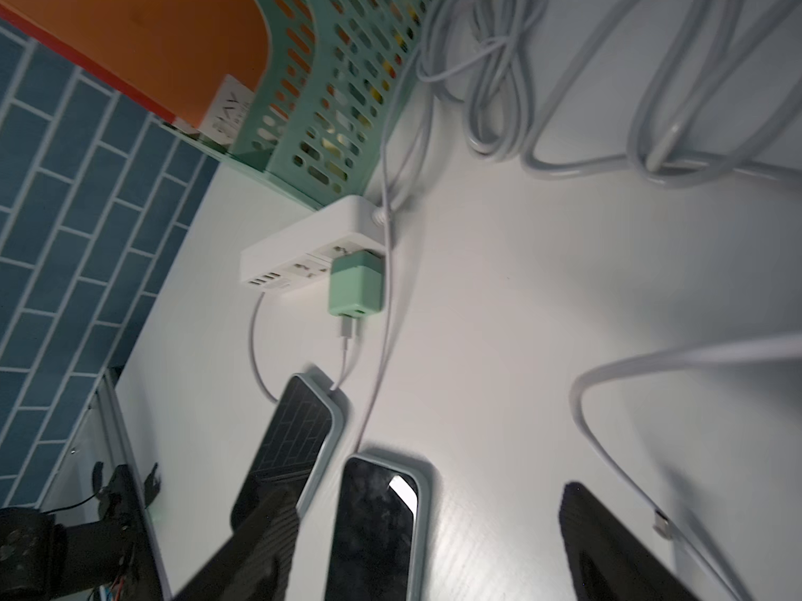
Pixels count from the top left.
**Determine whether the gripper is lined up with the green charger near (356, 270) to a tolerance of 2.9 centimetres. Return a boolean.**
false

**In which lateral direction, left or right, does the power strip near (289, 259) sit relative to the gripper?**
left

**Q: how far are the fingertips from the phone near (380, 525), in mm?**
156

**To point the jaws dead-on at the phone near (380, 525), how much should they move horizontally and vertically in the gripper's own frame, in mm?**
left 24 / down 134

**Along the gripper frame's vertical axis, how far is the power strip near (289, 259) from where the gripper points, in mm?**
down 21

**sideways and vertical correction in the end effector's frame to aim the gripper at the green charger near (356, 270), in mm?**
left 49 / down 20

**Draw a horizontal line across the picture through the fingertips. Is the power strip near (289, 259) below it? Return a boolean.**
false

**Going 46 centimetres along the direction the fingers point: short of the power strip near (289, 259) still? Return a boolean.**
false

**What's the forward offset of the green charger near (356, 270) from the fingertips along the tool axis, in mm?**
191

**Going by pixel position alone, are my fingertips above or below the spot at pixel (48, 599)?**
above

